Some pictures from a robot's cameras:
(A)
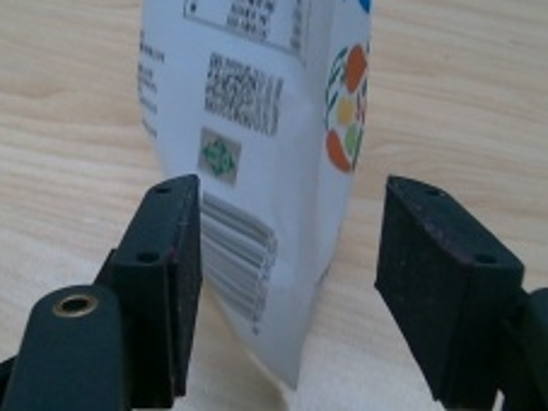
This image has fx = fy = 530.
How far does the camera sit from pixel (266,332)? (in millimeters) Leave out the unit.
140
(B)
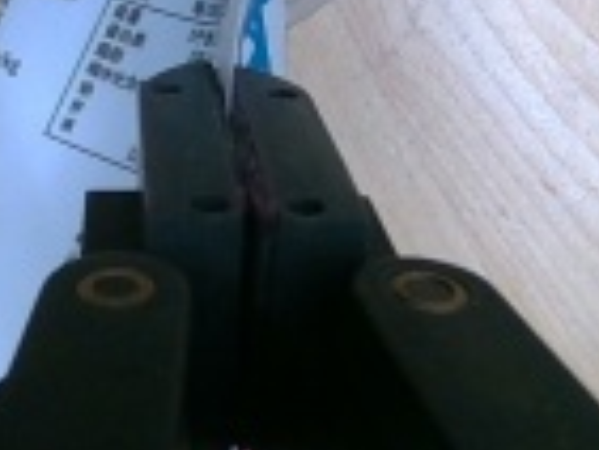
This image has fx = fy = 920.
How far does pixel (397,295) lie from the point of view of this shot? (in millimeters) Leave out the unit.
76
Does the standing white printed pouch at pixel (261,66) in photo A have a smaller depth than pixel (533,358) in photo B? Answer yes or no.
No.
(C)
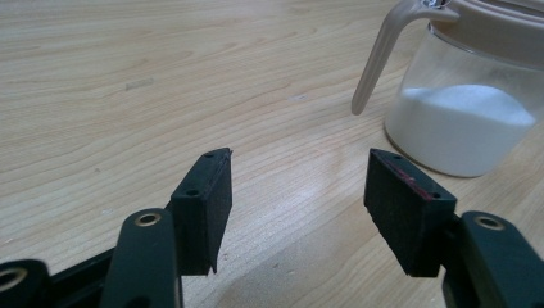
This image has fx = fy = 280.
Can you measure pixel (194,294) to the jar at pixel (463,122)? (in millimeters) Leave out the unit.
166
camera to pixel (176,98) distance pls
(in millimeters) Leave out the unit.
210
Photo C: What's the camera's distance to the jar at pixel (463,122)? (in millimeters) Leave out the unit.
156
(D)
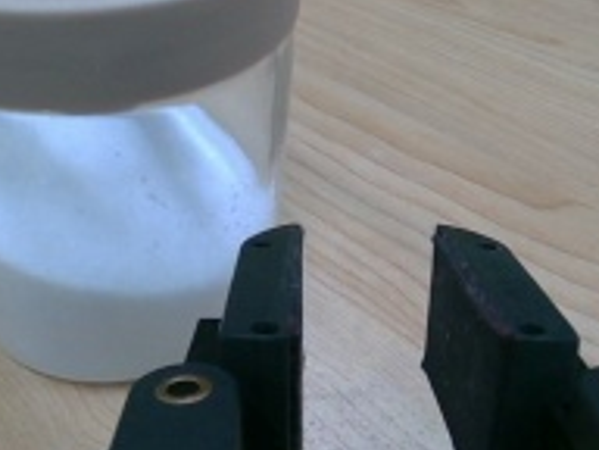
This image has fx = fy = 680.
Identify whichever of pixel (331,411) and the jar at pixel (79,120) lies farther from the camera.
pixel (331,411)
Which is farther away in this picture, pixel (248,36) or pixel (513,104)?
pixel (513,104)
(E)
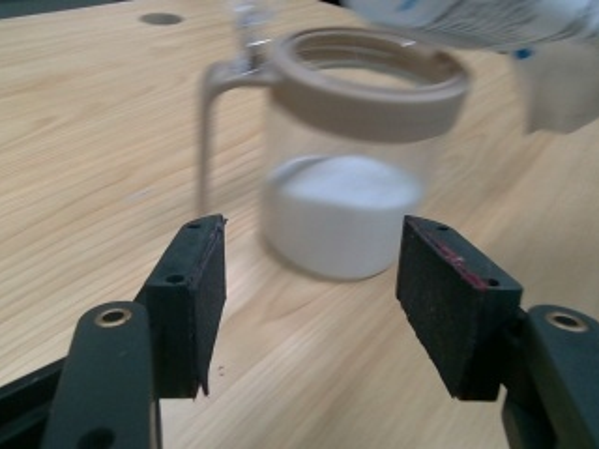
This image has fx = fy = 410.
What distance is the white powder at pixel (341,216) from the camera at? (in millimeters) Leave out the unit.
170
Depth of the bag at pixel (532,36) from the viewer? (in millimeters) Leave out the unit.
143
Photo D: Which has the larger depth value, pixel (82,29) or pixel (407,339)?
pixel (407,339)
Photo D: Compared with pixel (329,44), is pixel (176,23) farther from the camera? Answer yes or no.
No.
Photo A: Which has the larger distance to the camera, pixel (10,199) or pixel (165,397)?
pixel (10,199)
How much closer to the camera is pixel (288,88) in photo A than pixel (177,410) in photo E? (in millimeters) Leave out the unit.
26
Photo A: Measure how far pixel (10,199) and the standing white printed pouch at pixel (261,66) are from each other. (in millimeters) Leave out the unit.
126
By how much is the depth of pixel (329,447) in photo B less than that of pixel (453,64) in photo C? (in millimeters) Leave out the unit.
60
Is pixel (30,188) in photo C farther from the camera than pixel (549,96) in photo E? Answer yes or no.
No.
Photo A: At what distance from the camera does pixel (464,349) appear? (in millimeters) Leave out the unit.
79
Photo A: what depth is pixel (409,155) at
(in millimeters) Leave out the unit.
231
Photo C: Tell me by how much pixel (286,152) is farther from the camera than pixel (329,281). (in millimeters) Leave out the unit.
58
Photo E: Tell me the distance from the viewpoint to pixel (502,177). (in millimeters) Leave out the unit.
284
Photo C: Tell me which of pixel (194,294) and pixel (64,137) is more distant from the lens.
pixel (64,137)
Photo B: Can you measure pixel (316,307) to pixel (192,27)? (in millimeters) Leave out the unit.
60
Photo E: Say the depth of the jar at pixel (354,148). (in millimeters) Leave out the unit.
150
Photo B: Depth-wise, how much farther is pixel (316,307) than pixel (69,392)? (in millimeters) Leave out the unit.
24
